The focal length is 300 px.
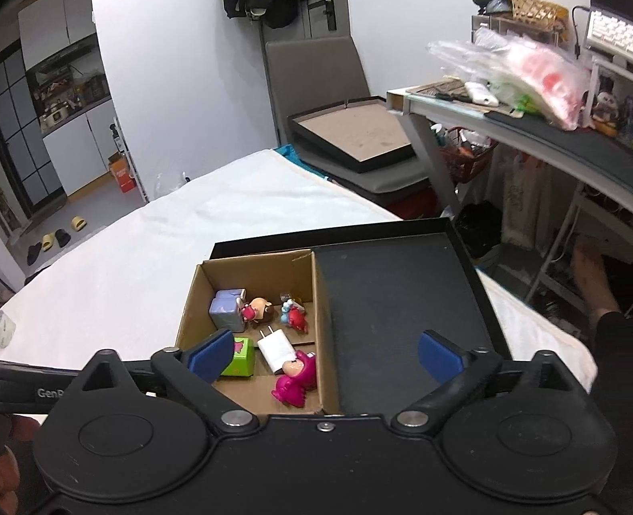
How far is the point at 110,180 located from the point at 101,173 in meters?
0.14

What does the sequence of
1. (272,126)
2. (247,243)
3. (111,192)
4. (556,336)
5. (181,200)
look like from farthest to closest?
1. (111,192)
2. (272,126)
3. (181,200)
4. (247,243)
5. (556,336)

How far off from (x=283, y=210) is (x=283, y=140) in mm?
1333

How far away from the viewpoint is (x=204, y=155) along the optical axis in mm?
1572

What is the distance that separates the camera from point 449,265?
0.43m

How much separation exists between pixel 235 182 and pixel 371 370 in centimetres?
56.9

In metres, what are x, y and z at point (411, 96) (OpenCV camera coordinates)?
(0.150, -0.257, 0.412)

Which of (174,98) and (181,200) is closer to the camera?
(181,200)

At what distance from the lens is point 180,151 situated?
147.5 centimetres

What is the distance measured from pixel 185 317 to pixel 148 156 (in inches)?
57.21

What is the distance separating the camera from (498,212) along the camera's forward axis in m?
0.80

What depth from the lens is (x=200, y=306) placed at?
0.34 metres

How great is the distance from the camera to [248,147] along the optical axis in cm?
171.1

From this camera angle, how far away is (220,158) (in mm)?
1637

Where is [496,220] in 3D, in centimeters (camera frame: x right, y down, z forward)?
(53.2, -11.1, 77.3)

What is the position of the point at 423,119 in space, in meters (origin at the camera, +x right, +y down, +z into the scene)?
(0.192, -0.251, 0.477)

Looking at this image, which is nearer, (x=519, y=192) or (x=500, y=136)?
(x=500, y=136)

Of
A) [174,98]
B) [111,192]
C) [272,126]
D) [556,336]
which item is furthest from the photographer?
[111,192]

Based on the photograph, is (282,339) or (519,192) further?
(519,192)

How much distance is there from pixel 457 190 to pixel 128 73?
1.56 metres

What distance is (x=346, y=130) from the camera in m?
0.84

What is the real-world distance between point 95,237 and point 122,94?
0.98 m

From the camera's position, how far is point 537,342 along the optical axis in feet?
1.01
